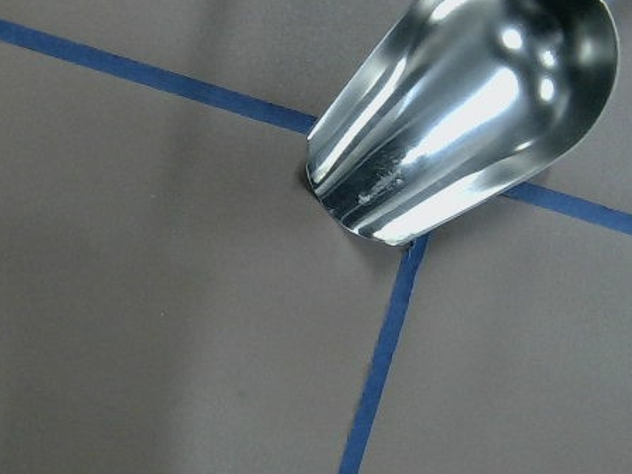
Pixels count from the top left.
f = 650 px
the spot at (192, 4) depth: 0.323 m.
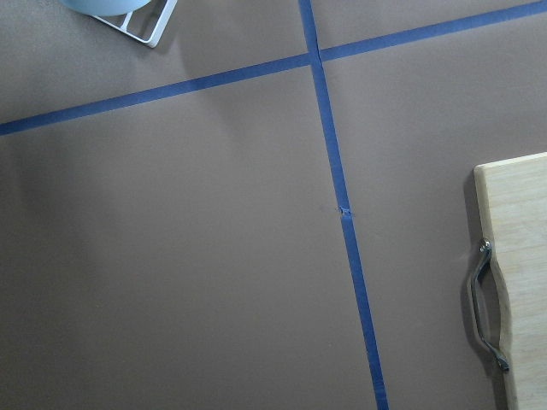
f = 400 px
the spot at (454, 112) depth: 0.333 m.
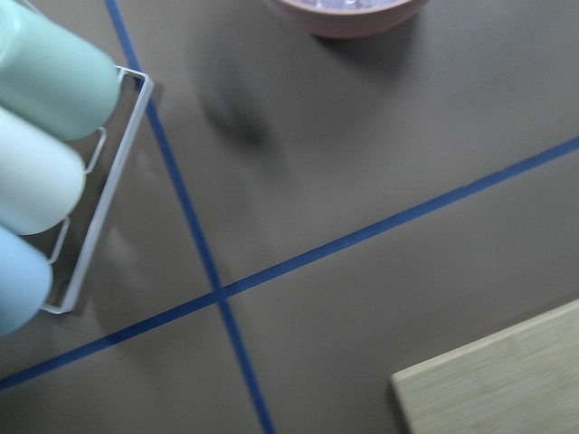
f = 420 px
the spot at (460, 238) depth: 0.363 m.
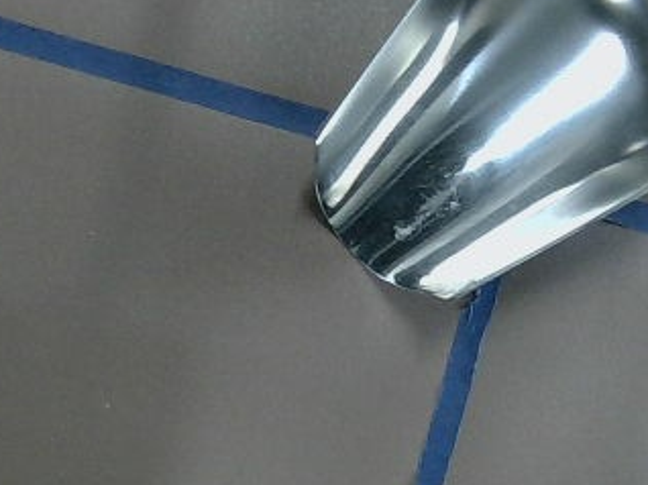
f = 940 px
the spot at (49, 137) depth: 0.321 m.
